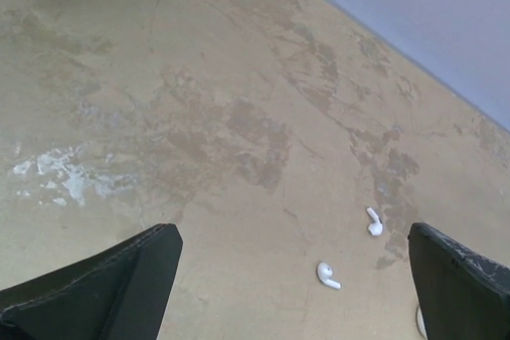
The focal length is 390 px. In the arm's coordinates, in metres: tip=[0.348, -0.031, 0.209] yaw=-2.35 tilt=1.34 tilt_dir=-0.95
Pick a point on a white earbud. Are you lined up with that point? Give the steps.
White earbud: at (325, 273)
Where the gripper would land if lowered straight down: (145, 291)
Offset right in the image ≈ 0.164 m
Offset up in the image ≈ 0.029 m
Image right, in the arm's axes = (cos(yaw), sin(yaw)) = (cos(-2.35), sin(-2.35)) = (-0.703, -0.711)
Image up, in the arm's axes = (-sin(yaw), cos(yaw)) = (0.711, -0.703)
Move = offset right × image right + offset up × image up = 0.164 × (-0.703, -0.711) + 0.029 × (0.711, -0.703) = (-0.095, -0.137) m
New position = tip + move = (0.348, -0.031) + (-0.095, -0.137) = (0.253, -0.168) m
Distance to move = √((-0.095)² + (-0.137)²) = 0.167 m
Lined up (within 0.02 m)? 0.167 ≥ 0.02, so no
